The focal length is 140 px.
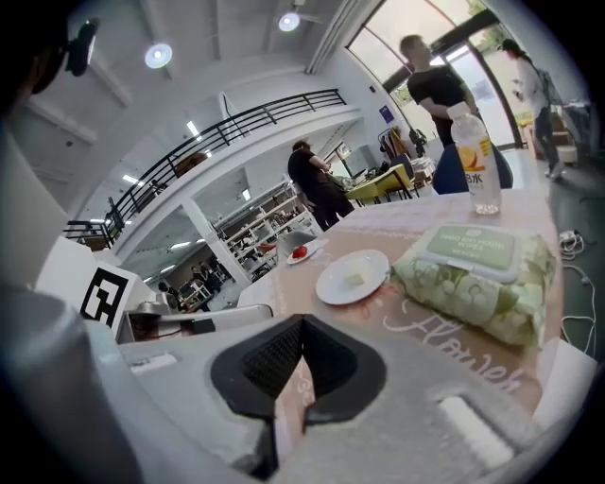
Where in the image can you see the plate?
(352,277)

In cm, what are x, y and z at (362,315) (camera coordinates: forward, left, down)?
(18.0, -8.3, 10.3)

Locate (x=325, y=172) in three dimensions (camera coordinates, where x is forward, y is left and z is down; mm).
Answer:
(1670, -280, -872)

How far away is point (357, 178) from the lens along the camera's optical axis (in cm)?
168.5

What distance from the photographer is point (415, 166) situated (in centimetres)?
228.6

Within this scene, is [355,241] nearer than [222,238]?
Yes

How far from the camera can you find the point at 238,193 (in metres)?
4.003

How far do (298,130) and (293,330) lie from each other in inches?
151.92

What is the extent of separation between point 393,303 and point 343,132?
219.91 inches

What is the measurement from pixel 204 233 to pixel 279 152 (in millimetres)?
2537

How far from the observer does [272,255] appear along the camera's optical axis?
3206 mm

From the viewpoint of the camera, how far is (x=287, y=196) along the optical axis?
3.223 metres

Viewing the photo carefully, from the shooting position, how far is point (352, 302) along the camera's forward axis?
0.208 meters

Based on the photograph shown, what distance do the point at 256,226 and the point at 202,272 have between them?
3150 millimetres

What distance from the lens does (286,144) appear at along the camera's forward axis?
9.632ft

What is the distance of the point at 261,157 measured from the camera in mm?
2922

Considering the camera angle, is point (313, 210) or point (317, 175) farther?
point (313, 210)

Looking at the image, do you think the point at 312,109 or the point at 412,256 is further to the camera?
the point at 312,109
